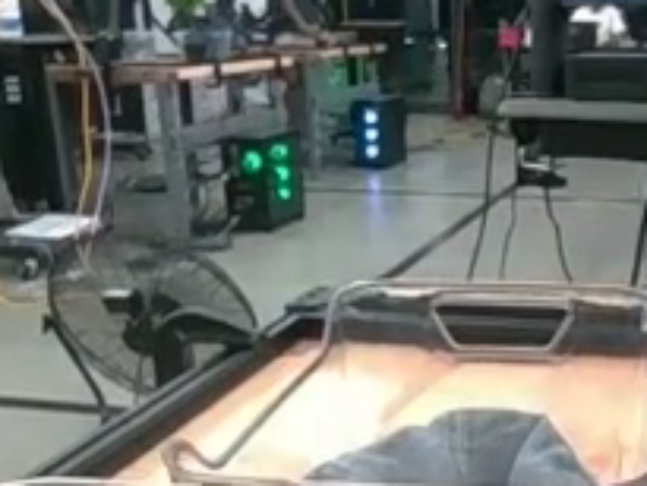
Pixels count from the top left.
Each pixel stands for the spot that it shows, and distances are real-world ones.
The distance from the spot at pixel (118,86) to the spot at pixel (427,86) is 1.58 meters.
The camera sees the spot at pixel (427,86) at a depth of 5.76 meters.
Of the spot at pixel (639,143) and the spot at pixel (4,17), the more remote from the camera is the spot at pixel (4,17).
